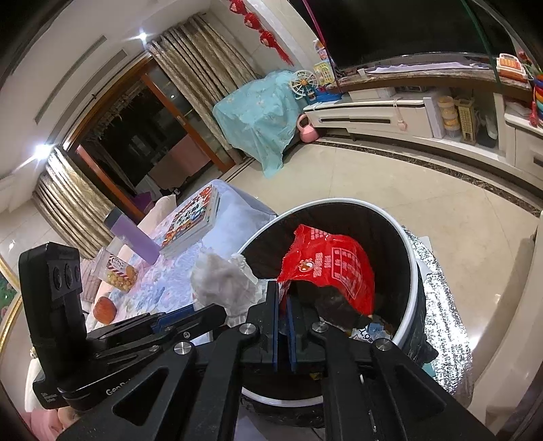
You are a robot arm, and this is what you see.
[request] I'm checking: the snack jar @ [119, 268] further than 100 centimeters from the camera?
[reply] Nope.
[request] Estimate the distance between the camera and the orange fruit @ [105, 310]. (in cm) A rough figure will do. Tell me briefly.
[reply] Around 46 centimeters.
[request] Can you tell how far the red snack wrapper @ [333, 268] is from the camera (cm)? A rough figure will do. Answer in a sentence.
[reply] That's 10 centimeters.
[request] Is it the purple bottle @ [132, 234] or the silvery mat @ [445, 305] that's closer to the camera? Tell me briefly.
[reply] Looks like the silvery mat.
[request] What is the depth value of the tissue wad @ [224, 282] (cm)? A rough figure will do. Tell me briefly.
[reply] 15 centimeters, roughly.
